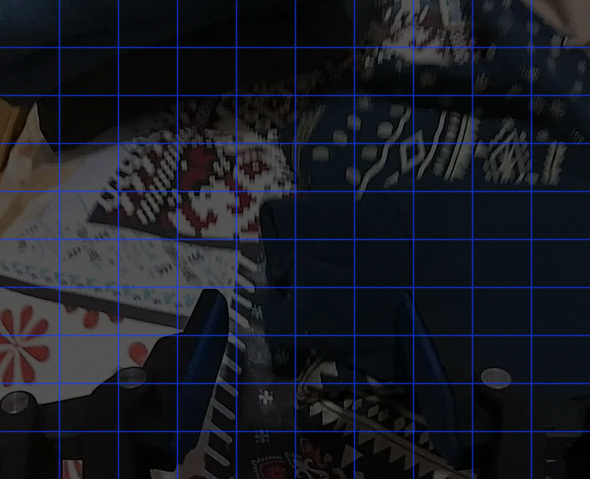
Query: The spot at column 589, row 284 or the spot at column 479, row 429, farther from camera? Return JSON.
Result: {"answer": "spot at column 589, row 284"}
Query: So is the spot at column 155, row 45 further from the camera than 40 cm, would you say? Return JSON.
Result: {"answer": false}
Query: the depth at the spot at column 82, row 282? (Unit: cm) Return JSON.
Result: {"answer_cm": 17.6}
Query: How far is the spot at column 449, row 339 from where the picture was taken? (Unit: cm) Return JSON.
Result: {"answer_cm": 9.1}
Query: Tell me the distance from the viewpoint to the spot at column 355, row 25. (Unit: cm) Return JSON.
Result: {"answer_cm": 23.0}
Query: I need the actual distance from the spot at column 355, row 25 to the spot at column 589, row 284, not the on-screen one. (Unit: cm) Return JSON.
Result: {"answer_cm": 20.1}
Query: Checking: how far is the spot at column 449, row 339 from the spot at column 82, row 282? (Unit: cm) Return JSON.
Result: {"answer_cm": 16.0}
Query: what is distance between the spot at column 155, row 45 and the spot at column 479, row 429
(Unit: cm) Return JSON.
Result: {"answer_cm": 23.2}
